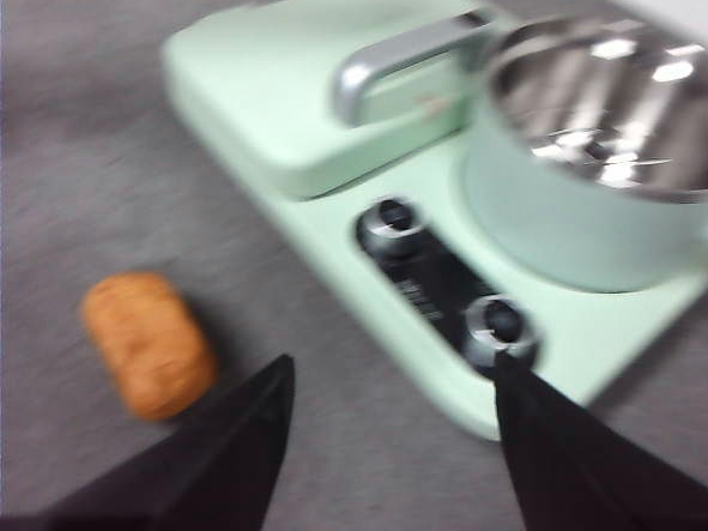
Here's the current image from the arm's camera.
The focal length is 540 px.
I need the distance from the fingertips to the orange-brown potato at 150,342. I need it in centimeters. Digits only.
20.2
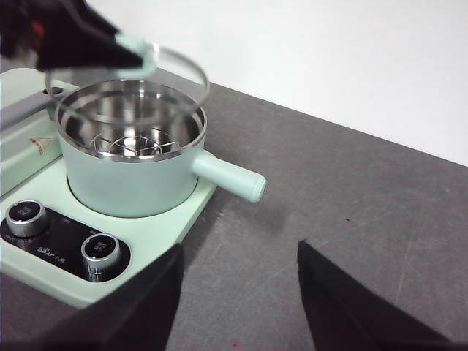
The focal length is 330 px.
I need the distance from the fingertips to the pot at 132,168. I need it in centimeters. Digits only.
22.5
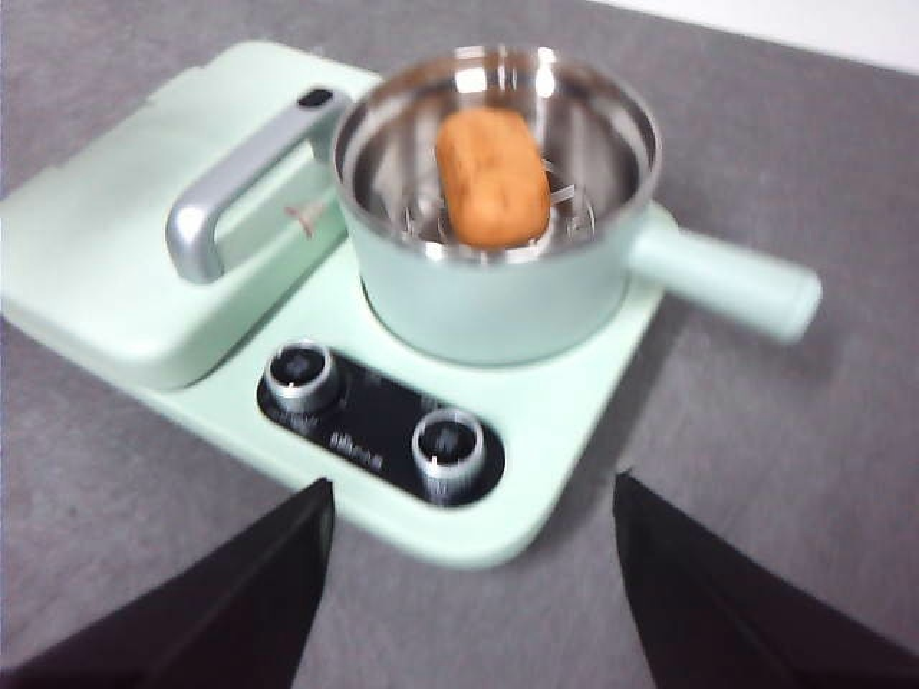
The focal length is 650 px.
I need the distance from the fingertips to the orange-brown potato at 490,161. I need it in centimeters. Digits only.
21.6
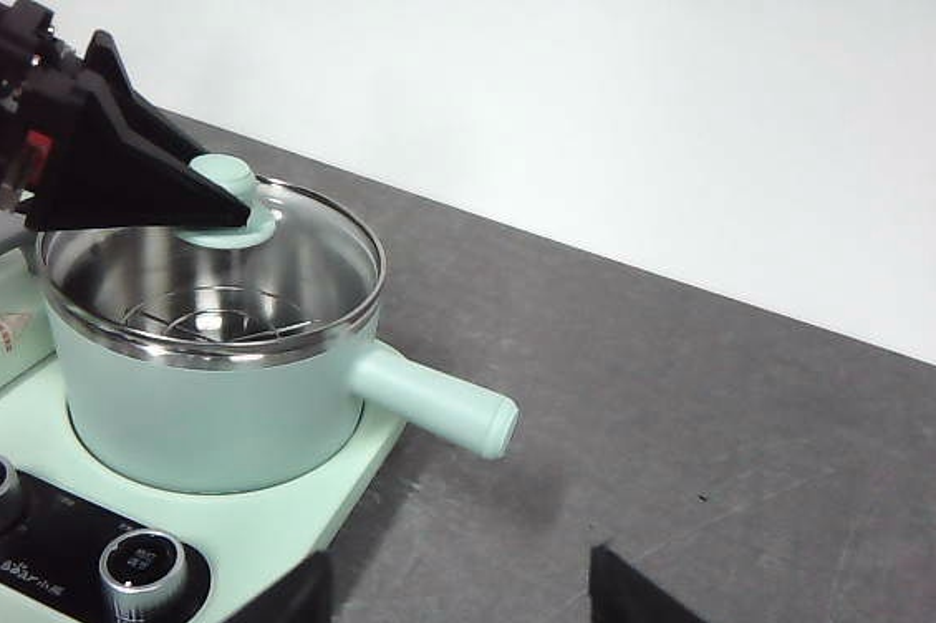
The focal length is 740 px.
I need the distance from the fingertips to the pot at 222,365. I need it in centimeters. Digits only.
22.0
